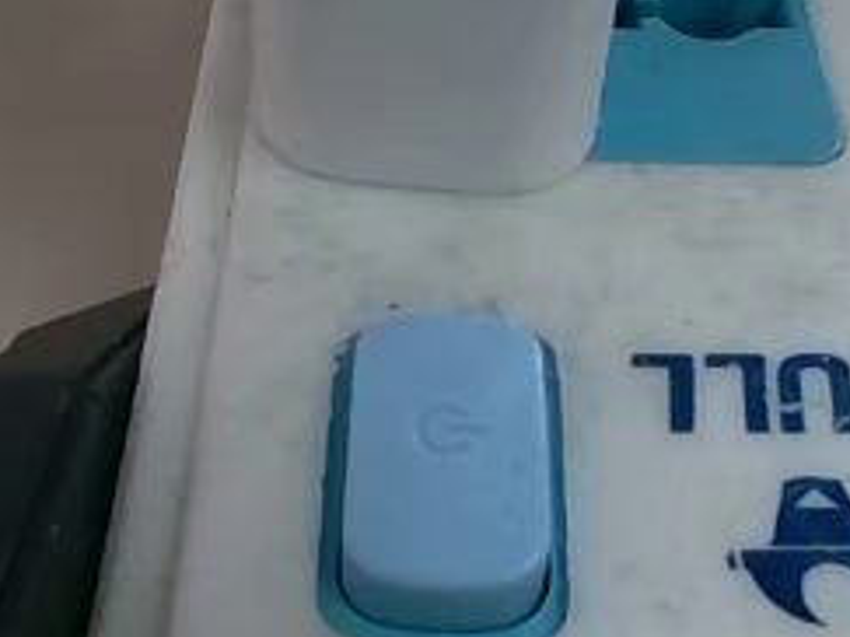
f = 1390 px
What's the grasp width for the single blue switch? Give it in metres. 0.013 meters.
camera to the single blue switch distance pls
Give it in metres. 0.074 meters.
